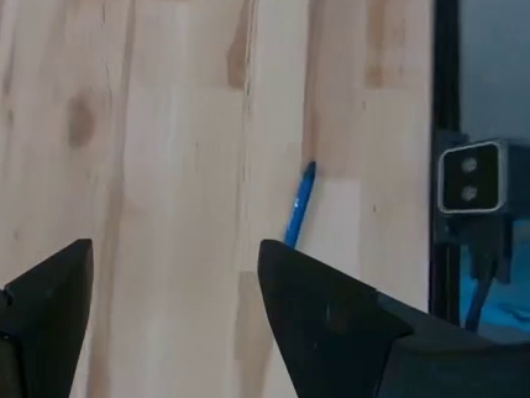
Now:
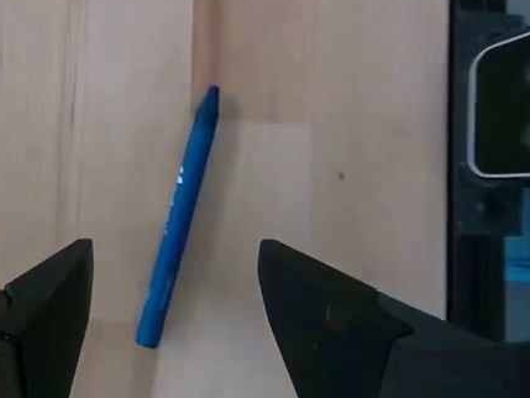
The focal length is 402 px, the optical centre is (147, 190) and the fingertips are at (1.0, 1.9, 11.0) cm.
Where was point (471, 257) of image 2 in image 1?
[441, 261]
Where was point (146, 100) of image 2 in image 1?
[279, 166]
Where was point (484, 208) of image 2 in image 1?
[449, 229]
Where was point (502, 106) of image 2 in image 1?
[454, 179]
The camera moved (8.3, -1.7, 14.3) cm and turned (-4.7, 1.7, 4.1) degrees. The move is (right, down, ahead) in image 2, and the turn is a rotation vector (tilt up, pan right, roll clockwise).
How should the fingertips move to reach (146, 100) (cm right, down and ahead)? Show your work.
Match in image 1: (279, 166)
Lens distortion: small
With the camera's turn undone = (279, 166) rotated by (4.7, -1.7, -4.1) degrees = (264, 124)
Parallax in x = 264 − 146 = 118 px
Pixels from centre = 264 − 147 = 117 px
Depth = (focal length × move right − pixels from centre × move ahead) ÷ parallax = (402 × 8.3 − 117 × 14.3) ÷ 118 = (3336.6 − 1673.1) ÷ 118 = 1663.5 ÷ 118 = 14.1 cm
Right of the camera = (x − centre x) × depth ÷ focal length = (146 − 147) × 14.1 ÷ 402 = 0.0 cm
Down from the camera = (y − centre y) × depth ÷ focal length = (100 − 190) × 14.1 ÷ 402 = -3.2 cm
From the fingertips = (right, down, depth) − fingertips = (0.0, -3.2, 14.1) − (1.0, 1.9, 11.0) = (-1.0, -5.1, 3.1) cm
If I closed now, would that point be between the fingertips? no
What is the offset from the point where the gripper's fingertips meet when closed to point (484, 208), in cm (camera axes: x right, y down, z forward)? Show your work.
Match in image 1: (449, 229)
Lens distortion: too large to triangulate
Estimated depth ≈ 13.8 cm
Right of the camera ≈ 11.8 cm
Down from the camera ≈ 0.6 cm
From the fingertips = (right, down, depth) − fingertips = (11.8, 0.6, 13.8) − (1.0, 1.9, 11.0) = (10.8, -1.3, 2.8) cm
If I closed now, would that point be between the fingertips? no
